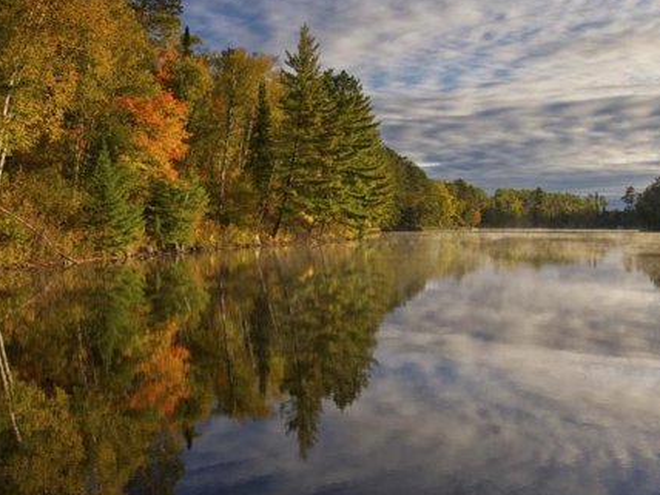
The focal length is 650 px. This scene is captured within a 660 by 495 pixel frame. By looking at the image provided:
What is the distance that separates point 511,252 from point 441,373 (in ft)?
116

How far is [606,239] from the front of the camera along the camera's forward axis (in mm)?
69183

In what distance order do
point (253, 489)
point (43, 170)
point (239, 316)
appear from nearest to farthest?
point (253, 489) → point (239, 316) → point (43, 170)

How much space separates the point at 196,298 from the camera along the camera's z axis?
17933mm

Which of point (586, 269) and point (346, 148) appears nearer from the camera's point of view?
point (586, 269)

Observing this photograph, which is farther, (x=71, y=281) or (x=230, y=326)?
(x=71, y=281)

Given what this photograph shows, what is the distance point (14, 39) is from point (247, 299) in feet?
53.0

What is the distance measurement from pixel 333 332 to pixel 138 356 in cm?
392

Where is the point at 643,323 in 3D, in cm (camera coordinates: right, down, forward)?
(657, 158, 1347)

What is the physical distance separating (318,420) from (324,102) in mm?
46780

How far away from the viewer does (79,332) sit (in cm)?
1283

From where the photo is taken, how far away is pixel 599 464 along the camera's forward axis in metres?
5.88

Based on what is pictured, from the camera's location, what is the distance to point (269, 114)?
5313 centimetres

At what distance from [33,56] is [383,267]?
1668 cm

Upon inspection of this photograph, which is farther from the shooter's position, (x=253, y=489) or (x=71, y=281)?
(x=71, y=281)

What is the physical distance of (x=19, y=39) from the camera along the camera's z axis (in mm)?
25898

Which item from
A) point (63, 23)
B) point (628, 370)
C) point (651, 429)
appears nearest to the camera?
point (651, 429)

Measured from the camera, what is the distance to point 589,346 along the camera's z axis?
11.1 meters

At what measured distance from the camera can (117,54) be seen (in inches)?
1288

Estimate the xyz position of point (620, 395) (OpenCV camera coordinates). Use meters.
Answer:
(3.66, 1.86, 8.11)

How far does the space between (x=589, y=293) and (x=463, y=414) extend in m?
12.6

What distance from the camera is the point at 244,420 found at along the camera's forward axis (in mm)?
7529

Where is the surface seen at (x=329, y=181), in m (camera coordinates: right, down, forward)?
(-0.04, -5.25, 51.65)
